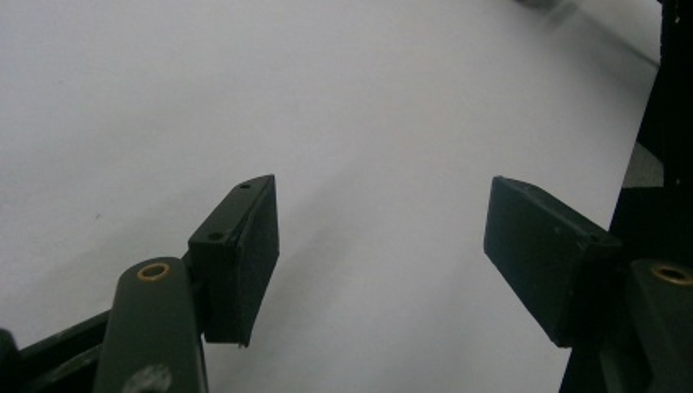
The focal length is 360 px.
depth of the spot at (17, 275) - 116 millimeters
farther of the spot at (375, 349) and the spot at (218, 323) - the spot at (375, 349)
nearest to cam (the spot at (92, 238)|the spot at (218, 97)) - the spot at (92, 238)
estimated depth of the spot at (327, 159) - 175 millimeters
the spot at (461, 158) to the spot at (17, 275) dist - 202 millimeters
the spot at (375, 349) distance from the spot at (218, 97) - 135 millimeters
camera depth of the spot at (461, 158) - 205 millimeters
